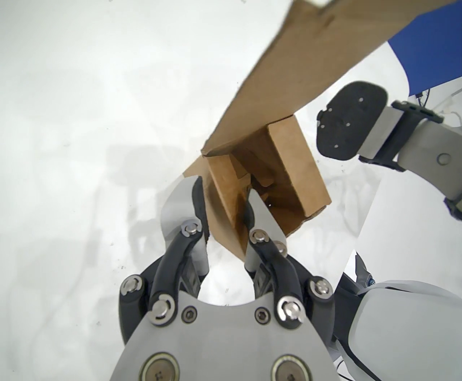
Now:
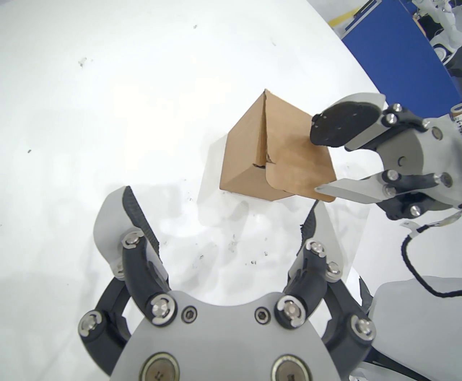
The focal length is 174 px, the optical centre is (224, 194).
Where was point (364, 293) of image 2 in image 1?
[359, 268]
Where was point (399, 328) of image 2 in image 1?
[382, 342]
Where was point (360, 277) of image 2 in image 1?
[357, 254]
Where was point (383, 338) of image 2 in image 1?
[365, 348]
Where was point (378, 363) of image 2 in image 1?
[359, 366]
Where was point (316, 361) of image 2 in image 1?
on the gripper
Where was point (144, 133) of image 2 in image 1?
[45, 193]
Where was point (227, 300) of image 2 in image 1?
hidden
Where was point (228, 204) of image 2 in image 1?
hidden
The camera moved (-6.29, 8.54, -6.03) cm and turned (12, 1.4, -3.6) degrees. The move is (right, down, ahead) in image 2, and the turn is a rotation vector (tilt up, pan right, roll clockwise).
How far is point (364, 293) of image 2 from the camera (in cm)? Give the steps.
Same point in image 1: (359, 268)
Lens distortion: too large to triangulate
Depth by eye: about 76.7 cm
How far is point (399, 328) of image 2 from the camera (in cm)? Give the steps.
Same point in image 1: (382, 342)
Lens distortion: too large to triangulate
Depth by eye: about 27.3 cm
